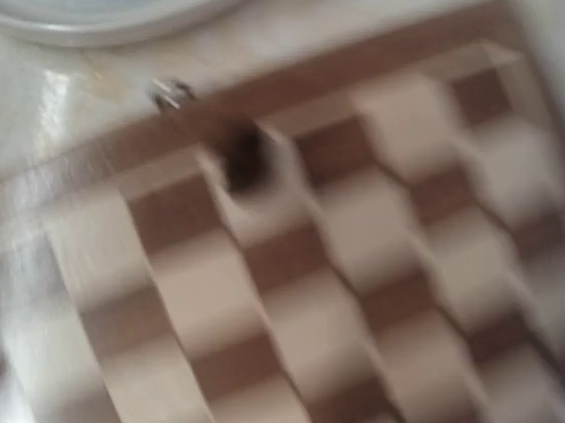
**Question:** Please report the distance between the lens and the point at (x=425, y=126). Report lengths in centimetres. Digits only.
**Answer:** 18.9

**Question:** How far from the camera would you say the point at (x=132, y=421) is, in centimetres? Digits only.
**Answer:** 17.5

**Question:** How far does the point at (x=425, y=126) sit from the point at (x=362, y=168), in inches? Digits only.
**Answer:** 1.2

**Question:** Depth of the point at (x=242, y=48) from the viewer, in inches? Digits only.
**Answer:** 8.3

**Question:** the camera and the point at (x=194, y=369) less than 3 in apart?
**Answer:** no

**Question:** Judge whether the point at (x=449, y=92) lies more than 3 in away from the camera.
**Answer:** yes

